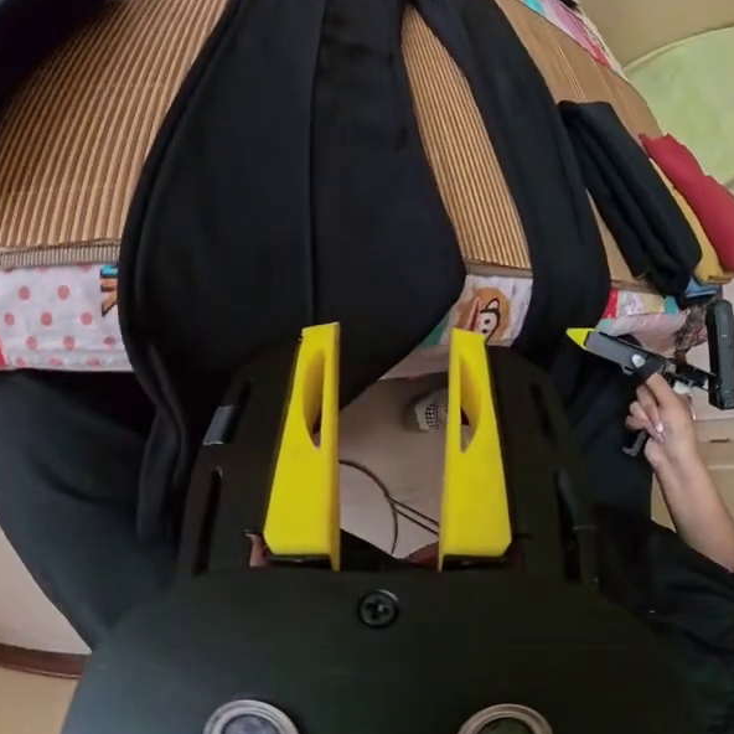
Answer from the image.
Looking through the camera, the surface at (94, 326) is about 0.19 m away.
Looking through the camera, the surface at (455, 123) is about 0.33 m away.
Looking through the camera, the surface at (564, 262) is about 0.35 m away.
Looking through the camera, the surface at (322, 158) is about 0.23 m away.
